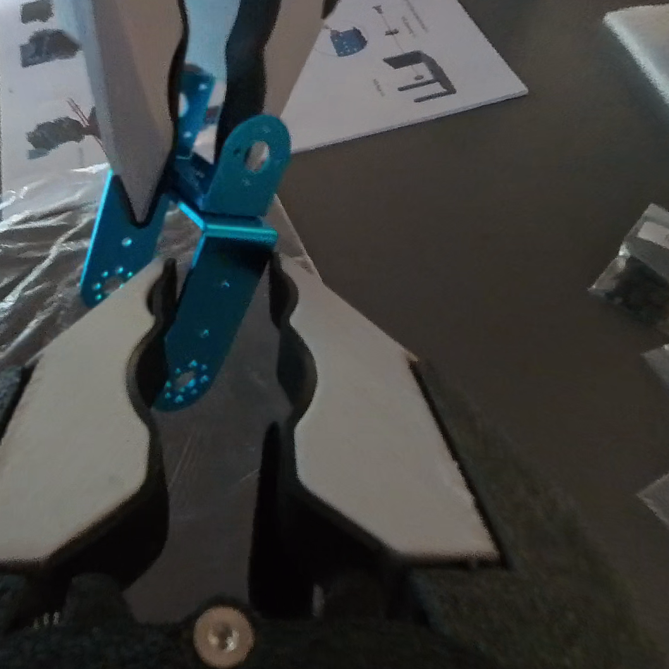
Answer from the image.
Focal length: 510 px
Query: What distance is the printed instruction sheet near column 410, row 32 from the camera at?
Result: about 31.2 centimeters
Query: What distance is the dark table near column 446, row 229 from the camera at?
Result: about 25.2 centimeters
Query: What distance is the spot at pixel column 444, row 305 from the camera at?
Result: about 23.4 centimeters
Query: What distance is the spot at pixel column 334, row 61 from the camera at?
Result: about 29.9 centimeters
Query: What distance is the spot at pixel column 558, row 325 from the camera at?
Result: about 23.4 centimeters
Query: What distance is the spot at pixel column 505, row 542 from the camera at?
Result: about 7.1 centimeters
